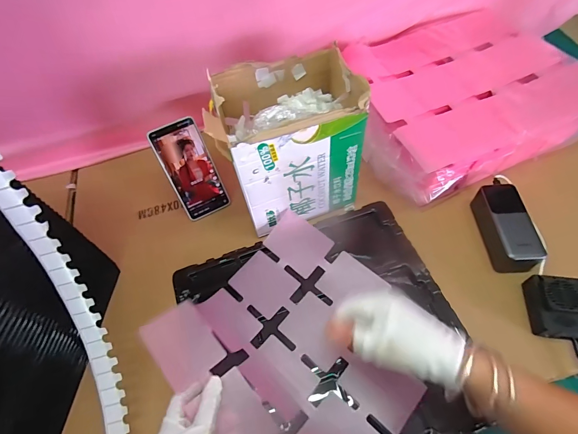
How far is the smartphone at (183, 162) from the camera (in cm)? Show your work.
Edges: (168, 124), (210, 214)
Actual size across the line of sight ~ 16.6 cm
Size in pixels = sqrt((210 - 168)**2 + (214 - 124)**2) = 99 px
Focal length ~ 330 px
Depth = focal length * actual size / size in pixels = 330 * 16.6 / 99 = 55.3 cm
